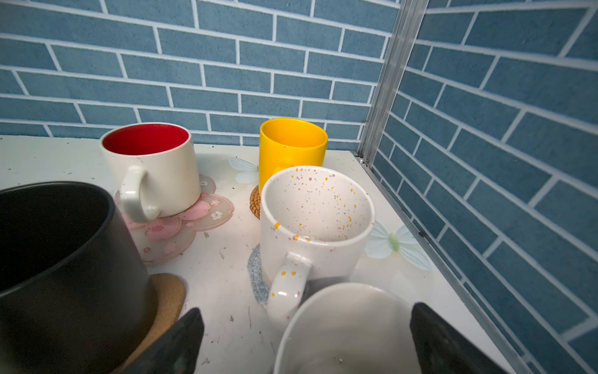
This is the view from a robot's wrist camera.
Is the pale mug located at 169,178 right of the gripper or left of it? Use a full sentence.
To grasp the pale mug located at 169,178, the jaws have to slide left.
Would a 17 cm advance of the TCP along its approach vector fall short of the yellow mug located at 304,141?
yes
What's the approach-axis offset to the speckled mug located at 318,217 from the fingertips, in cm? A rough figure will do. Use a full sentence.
The axial distance from the jaws to the speckled mug located at 318,217 is 13 cm.
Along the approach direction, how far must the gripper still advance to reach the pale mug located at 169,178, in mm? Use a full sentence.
The fingertips would draw level with the pale mug located at 169,178 after a forward move of 149 mm.
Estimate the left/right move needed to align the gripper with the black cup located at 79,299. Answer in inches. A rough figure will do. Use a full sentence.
For the fingers to line up with the black cup located at 79,299, the hand should shift 4 in to the left.
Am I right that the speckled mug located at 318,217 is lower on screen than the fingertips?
No.
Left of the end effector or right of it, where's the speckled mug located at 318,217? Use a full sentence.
Aligning the TCP with the speckled mug located at 318,217 requires a shift to the right.
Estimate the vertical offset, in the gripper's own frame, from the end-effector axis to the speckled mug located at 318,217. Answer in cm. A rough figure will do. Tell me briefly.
Go 4 cm down.
